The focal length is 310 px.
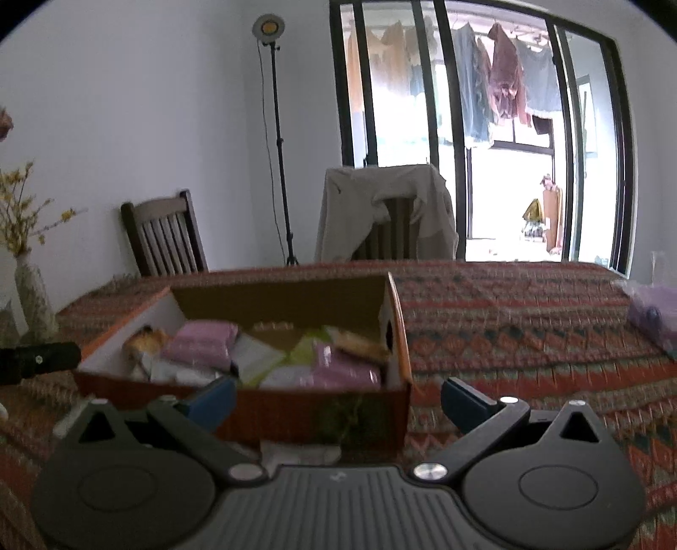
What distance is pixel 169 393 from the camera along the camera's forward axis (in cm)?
21.0

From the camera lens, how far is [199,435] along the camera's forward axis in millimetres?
68

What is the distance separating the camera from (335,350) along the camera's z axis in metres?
0.286

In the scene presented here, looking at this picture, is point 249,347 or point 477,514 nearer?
point 477,514

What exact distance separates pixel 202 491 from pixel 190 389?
181 mm

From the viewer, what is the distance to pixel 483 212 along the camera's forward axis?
3.190 m

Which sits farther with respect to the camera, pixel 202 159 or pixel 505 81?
pixel 505 81

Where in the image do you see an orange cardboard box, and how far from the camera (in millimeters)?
(296, 406), 204 millimeters

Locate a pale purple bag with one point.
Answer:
(654, 313)

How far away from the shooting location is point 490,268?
0.605 meters

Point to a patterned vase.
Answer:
(36,305)

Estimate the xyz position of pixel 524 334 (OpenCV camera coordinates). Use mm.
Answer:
(241, 37, 358)

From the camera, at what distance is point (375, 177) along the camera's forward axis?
1126mm

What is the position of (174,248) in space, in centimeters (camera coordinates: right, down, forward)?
(-62.7, -21.9, 107.0)

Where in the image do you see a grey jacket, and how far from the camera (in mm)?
[385, 212], 1151 mm

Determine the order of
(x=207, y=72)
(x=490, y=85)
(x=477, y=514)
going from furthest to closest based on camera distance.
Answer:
(x=490, y=85), (x=207, y=72), (x=477, y=514)

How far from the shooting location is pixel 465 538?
0.037 metres

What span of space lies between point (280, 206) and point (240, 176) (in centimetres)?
30.8

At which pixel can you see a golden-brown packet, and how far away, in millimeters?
(360,345), 289 millimeters

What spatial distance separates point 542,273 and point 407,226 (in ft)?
2.179

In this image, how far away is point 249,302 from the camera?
427mm

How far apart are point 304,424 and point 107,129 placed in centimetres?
106.2

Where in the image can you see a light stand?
(277, 140)
